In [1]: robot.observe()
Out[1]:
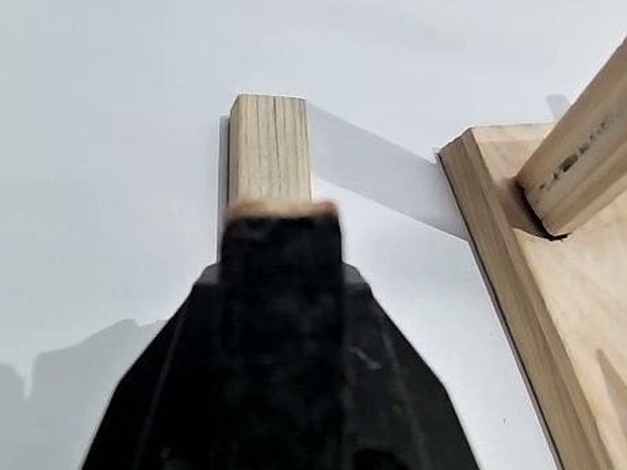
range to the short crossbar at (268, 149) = 17.3 cm
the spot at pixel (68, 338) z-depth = 14.7 cm
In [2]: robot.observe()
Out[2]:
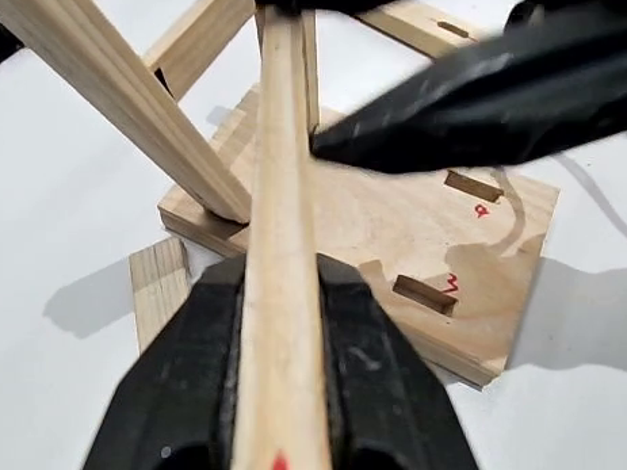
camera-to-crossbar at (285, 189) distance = 8.0 cm
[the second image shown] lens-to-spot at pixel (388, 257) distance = 26.5 cm
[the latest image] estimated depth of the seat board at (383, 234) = 27.3 cm
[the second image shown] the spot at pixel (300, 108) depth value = 9.5 cm
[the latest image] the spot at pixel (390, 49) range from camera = 40.3 cm
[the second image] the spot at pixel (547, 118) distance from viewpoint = 8.6 cm
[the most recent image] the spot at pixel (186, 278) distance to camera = 26.0 cm
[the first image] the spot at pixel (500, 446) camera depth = 18.5 cm
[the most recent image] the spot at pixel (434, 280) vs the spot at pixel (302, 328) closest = the spot at pixel (302, 328)
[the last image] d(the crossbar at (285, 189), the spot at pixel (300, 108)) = 2.5 cm
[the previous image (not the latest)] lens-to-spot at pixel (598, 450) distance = 17.9 cm
